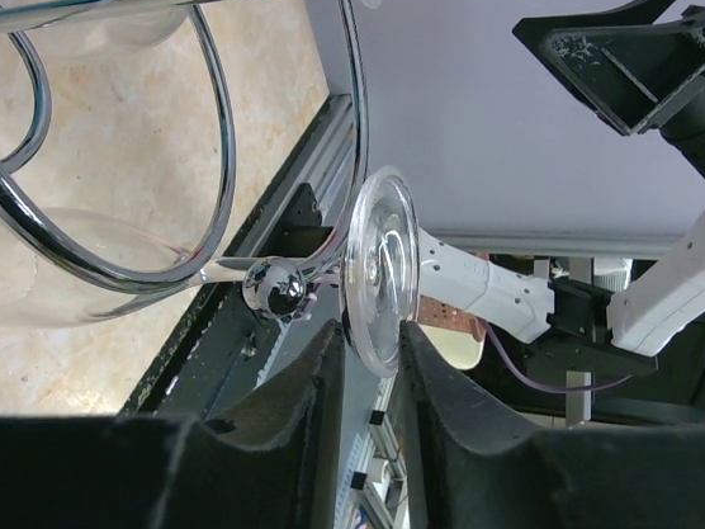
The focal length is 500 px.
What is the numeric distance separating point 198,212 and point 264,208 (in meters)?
0.119

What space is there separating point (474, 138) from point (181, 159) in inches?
19.35

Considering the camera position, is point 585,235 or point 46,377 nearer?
point 46,377

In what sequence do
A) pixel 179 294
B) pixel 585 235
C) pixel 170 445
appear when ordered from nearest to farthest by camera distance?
pixel 170 445 < pixel 179 294 < pixel 585 235

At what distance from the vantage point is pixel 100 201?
37.0 centimetres

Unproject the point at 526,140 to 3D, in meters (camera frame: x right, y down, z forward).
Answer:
(0.269, -0.191, 0.753)

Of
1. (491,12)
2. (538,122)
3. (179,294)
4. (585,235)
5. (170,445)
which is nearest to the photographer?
(170,445)

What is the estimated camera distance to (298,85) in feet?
2.108

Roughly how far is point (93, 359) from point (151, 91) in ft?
0.714

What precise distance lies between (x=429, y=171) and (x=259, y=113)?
0.379 meters

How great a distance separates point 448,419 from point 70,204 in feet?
1.147

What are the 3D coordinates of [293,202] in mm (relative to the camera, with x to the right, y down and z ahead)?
(-74, -78, 629)

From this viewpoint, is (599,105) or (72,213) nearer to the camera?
(599,105)

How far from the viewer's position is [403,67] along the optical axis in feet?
2.407

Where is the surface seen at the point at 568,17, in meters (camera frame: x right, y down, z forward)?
(0.157, -0.179, 0.352)

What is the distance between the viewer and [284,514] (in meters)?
0.057

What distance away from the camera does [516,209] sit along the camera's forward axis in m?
0.855

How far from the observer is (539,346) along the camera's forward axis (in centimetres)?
55.9

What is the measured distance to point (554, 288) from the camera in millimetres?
567

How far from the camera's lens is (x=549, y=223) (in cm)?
85.3

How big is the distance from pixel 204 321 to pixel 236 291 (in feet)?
0.173

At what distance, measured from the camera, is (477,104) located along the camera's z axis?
73.7 centimetres

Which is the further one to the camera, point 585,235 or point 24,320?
point 585,235
